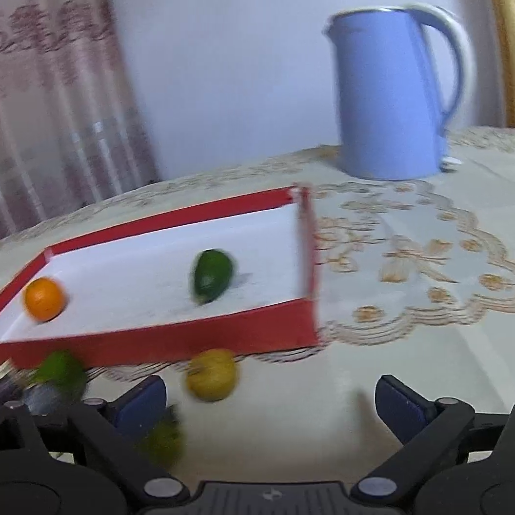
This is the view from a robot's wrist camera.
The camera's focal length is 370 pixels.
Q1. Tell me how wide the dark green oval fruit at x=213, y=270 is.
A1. 0.029m, roughly.

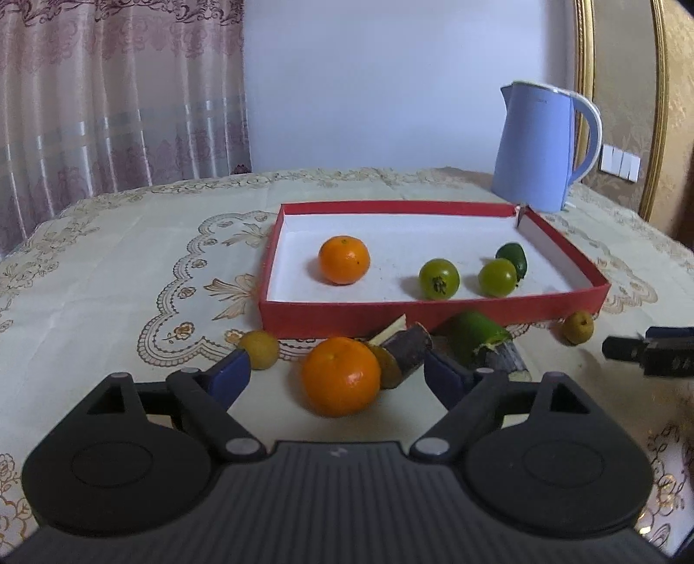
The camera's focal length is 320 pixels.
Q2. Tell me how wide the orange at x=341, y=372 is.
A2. 0.041m, roughly.

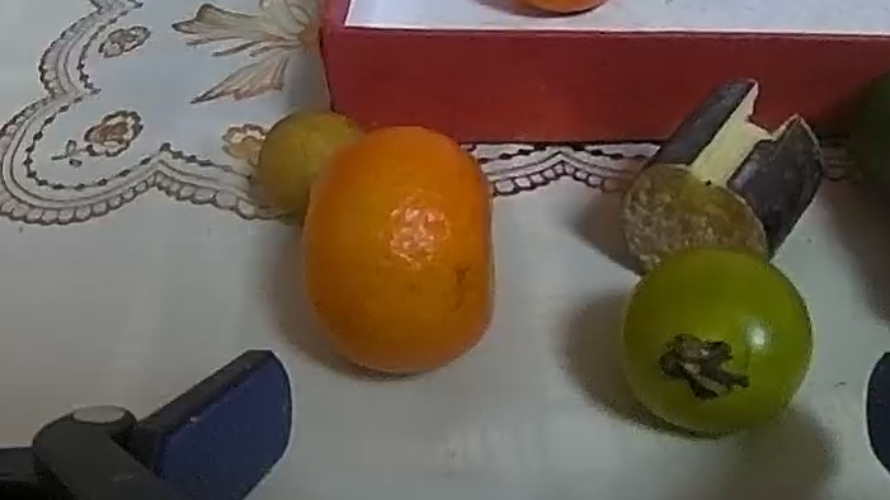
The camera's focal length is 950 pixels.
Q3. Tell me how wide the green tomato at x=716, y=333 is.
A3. 0.033m, roughly.

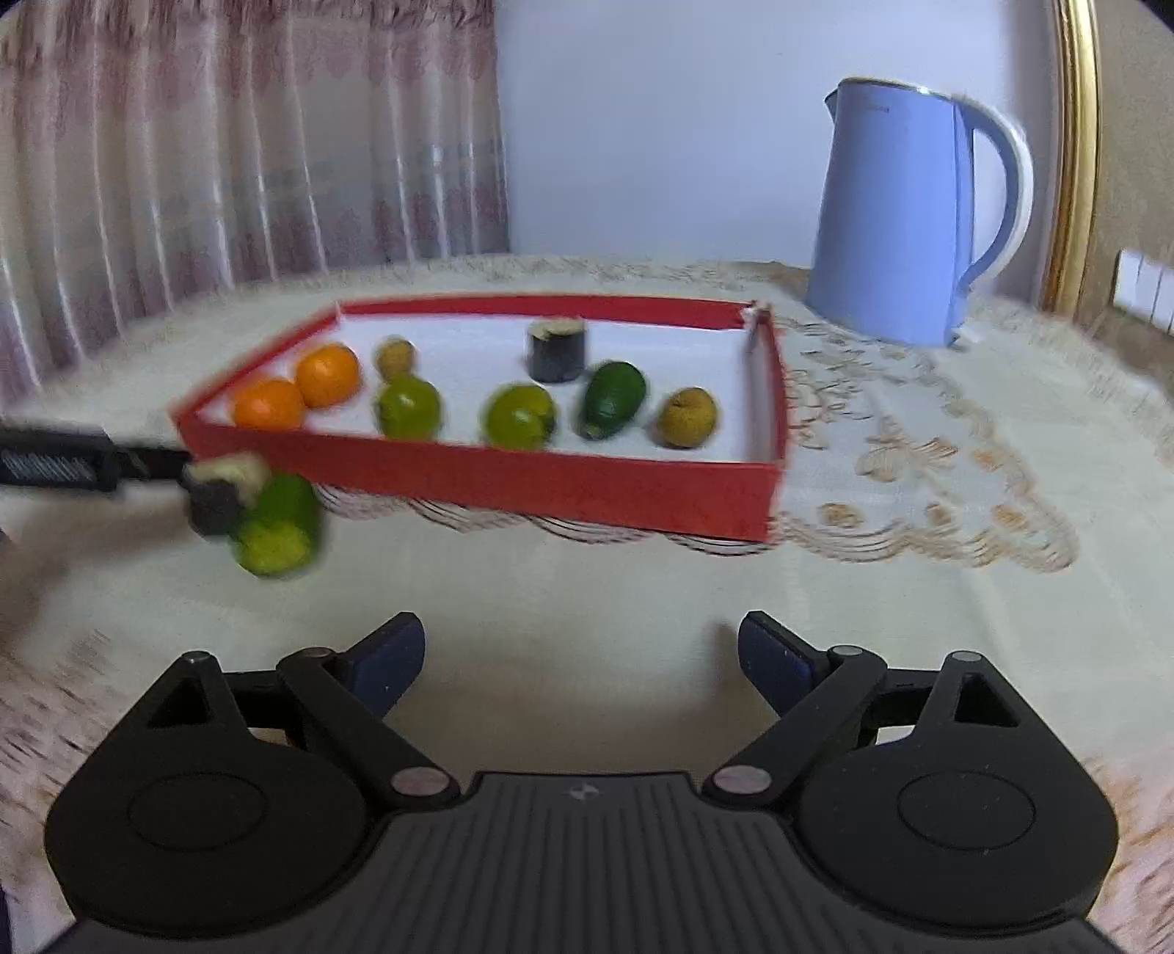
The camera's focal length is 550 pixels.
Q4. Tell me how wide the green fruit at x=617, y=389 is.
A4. 0.026m, roughly.

